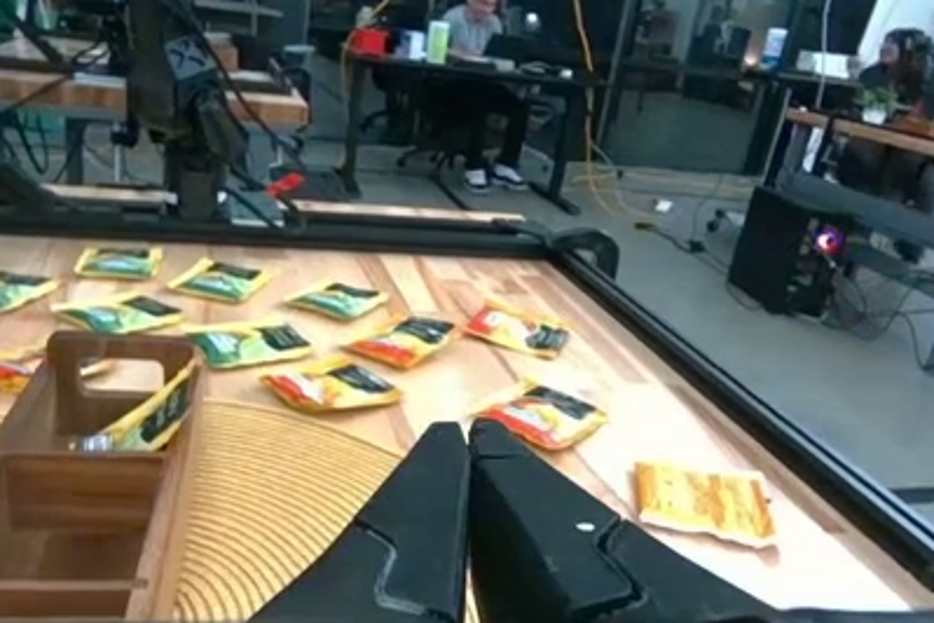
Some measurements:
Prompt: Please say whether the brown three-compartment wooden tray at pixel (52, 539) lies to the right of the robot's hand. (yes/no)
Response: no

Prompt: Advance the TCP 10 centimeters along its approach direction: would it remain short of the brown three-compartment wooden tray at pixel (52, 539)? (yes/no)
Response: yes

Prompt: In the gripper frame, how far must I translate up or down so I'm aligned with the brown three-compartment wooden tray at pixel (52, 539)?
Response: 13.6 centimeters down

